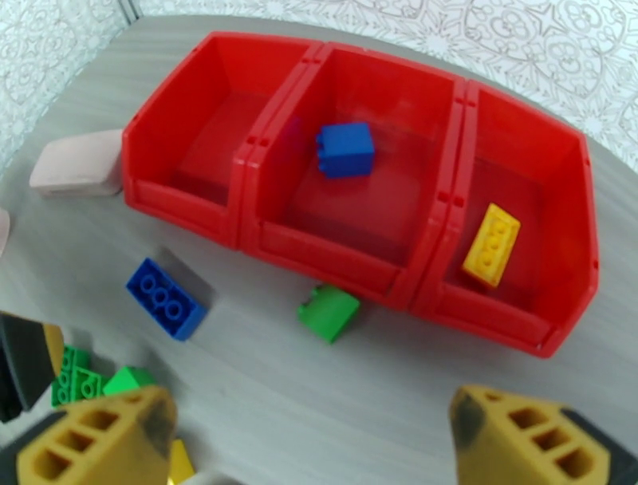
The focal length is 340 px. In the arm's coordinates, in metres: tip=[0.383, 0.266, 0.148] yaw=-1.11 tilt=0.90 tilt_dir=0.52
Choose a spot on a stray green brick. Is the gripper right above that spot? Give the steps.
Stray green brick: pixel (329, 313)
Going straight down, the gripper lands at: (335, 396)
Error right in the image ≈ -0.002 m
Error up in the image ≈ 0.054 m
Image right, in the arm's axes = (cos(yaw), sin(yaw)) = (cos(-1.11), sin(-1.11)) = (0.445, -0.896)
Image up, in the arm's axes = (-sin(yaw), cos(yaw)) = (0.896, 0.445)
Move = error right · image right + error up · image up = -0.002 · (0.445, -0.896) + 0.054 · (0.896, 0.445) = (0.047, 0.026) m
Goal = tip + move = (0.383, 0.266) + (0.047, 0.026) = (0.430, 0.292) m
Length of the move = √(0.047² + 0.026²) = 0.054 m
Lined up (within 0.02 m)? 0.054 ≥ 0.02, so no
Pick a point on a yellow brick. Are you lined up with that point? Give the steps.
Yellow brick: pixel (493, 244)
Going straight down, the gripper lands at: (335, 396)
Error right in the image ≈ 0.127 m
Error up in the image ≈ 0.102 m
Image right, in the arm's axes = (cos(yaw), sin(yaw)) = (cos(-1.11), sin(-1.11)) = (0.445, -0.896)
Image up, in the arm's axes = (-sin(yaw), cos(yaw)) = (0.896, 0.445)
Move = error right · image right + error up · image up = 0.127 · (0.445, -0.896) + 0.102 · (0.896, 0.445) = (0.148, -0.068) m
Goal = tip + move = (0.383, 0.266) + (0.148, -0.068) = (0.531, 0.198) m
Length of the move = √(0.148² + (-0.068)²) = 0.163 m
Lined up (within 0.02 m)? 0.163 ≥ 0.02, so no
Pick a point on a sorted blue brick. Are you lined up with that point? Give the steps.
Sorted blue brick: pixel (345, 149)
Going straight down, the gripper lands at: (335, 396)
Error right in the image ≈ 0.013 m
Error up in the image ≈ 0.175 m
Image right, in the arm's axes = (cos(yaw), sin(yaw)) = (cos(-1.11), sin(-1.11)) = (0.445, -0.896)
Image up, in the arm's axes = (-sin(yaw), cos(yaw)) = (0.896, 0.445)
Move = error right · image right + error up · image up = 0.013 · (0.445, -0.896) + 0.175 · (0.896, 0.445) = (0.163, 0.066) m
Goal = tip + move = (0.383, 0.266) + (0.163, 0.066) = (0.546, 0.332) m
Length of the move = √(0.163² + 0.066²) = 0.176 m
Lined up (within 0.02 m)? 0.176 ≥ 0.02, so no
